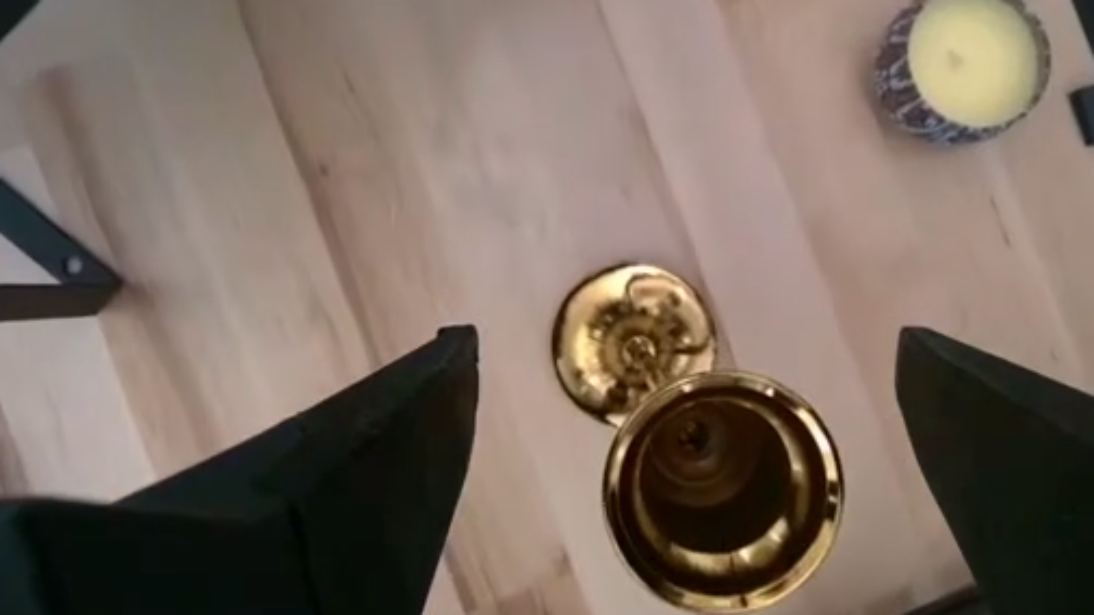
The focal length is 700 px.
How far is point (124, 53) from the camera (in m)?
0.280
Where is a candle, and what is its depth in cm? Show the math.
Location: (965, 53)
Edges: (878, 62), (1047, 62)
Apparent size = 1047 - 878 = 169 px
Actual size ~ 6.5 cm
Depth = focal length * actual size / apparent size = 700 * 6.5 / 169 = 26.9 cm
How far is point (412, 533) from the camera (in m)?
0.081
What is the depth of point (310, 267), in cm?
28.2
